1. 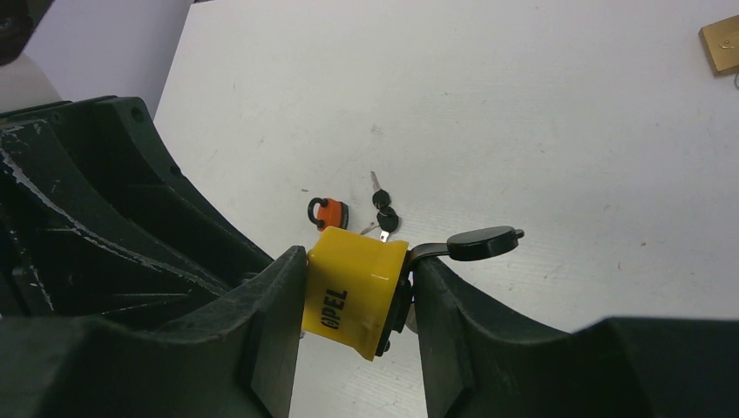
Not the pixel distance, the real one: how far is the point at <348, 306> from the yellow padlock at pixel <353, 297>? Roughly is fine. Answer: ~5 mm.
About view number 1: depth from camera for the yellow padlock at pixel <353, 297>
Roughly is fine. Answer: ~135 mm.
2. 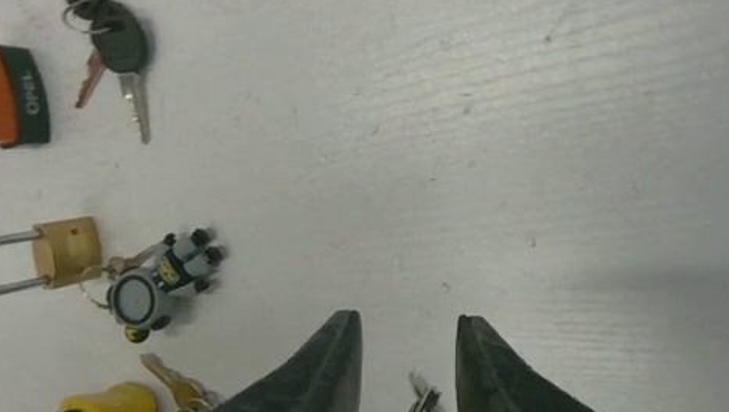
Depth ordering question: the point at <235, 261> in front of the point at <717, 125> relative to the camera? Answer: No.
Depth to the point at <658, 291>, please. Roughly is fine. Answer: ~215 mm.
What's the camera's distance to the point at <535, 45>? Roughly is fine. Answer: ~225 mm.
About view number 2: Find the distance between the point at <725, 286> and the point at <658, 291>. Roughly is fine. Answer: ~20 mm.
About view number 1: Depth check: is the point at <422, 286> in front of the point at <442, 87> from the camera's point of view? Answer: Yes.
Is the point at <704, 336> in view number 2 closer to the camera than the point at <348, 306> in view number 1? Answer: No.
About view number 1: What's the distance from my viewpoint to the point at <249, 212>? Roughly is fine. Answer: ~568 mm.
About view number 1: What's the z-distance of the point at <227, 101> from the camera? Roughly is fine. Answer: ~650 mm.
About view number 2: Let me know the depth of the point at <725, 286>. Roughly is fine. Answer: ~205 mm.
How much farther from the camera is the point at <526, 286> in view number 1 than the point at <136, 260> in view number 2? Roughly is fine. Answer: 68 mm.
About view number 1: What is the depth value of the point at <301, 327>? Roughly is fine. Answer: ~138 mm.
